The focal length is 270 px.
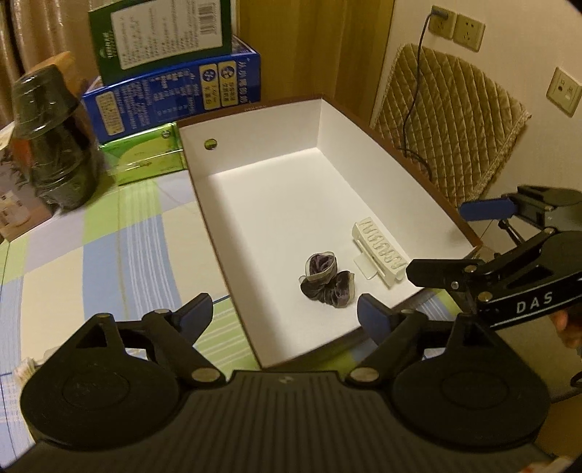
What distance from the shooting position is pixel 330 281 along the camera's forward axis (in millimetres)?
294

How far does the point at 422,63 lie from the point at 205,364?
811 mm

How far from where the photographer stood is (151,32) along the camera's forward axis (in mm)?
260

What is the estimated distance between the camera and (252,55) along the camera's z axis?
13.49 inches

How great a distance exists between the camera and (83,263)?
12.77 inches

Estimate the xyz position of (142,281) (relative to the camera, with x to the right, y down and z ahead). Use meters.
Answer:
(-0.188, 0.065, 0.318)

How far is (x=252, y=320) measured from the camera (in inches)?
11.62

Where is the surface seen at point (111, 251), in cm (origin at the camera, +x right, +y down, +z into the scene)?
(-25.9, 2.8, 34.2)

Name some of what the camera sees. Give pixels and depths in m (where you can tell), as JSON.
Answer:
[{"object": "dark wrapped jar", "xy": [55, 138]}, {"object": "brown-rimmed white box", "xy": [255, 182], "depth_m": 0.432}, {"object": "dark purple scrunchie", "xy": [326, 282], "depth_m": 0.279}, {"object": "quilted chair cushion", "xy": [447, 120], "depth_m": 0.580}]

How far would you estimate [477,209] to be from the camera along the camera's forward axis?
0.20m

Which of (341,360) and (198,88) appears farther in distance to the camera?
(198,88)

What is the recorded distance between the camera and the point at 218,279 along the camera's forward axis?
0.33 meters

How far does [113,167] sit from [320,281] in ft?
1.24

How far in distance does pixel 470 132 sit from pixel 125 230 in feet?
2.53

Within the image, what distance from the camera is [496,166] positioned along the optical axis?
1.643 feet

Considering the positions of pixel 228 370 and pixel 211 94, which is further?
pixel 211 94

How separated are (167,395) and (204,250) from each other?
0.32 meters

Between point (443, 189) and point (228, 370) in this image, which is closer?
point (228, 370)
